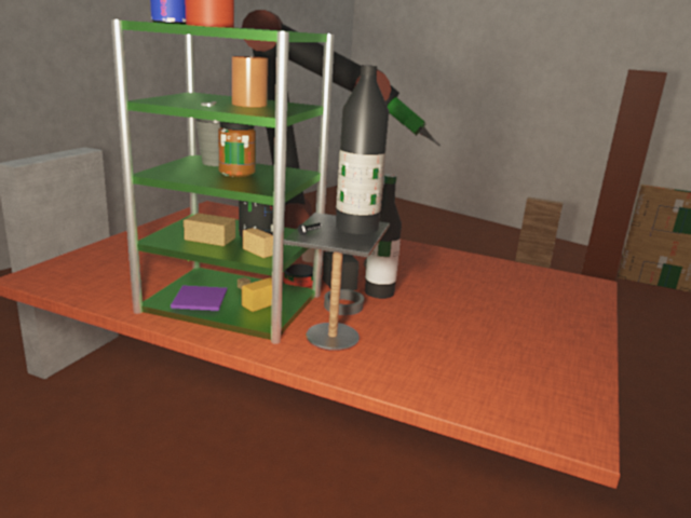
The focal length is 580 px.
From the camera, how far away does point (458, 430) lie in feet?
3.239

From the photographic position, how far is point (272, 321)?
3.869 ft

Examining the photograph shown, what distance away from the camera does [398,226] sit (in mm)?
1377

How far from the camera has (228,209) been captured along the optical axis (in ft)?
6.668

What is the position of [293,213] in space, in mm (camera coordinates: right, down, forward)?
(-148, -130, 1648)

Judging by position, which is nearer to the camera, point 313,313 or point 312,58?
point 313,313

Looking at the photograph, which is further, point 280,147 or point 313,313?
point 313,313

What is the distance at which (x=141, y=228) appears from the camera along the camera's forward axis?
1798mm

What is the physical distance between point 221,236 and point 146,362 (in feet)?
5.069

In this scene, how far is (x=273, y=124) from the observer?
1.048m

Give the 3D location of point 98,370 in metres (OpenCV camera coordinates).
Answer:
(-1.052, 0.476, 2.481)

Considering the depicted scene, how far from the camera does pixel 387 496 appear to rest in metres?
1.911

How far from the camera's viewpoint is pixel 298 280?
4.742ft

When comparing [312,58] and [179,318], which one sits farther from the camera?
[312,58]

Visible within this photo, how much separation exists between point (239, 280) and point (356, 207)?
1.366ft

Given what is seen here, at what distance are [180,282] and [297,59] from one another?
659 millimetres

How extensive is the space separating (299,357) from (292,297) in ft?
0.805
